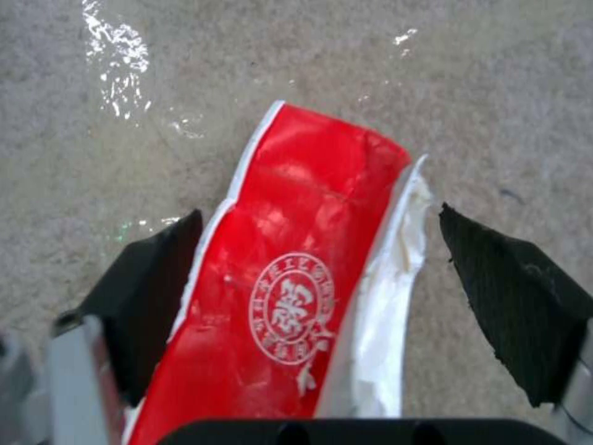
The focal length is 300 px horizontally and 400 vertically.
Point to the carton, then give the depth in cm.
291,297, 13.7 centimetres
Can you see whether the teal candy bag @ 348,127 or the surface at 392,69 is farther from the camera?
This image doesn't seem to have a teal candy bag in it.
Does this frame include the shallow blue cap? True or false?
false
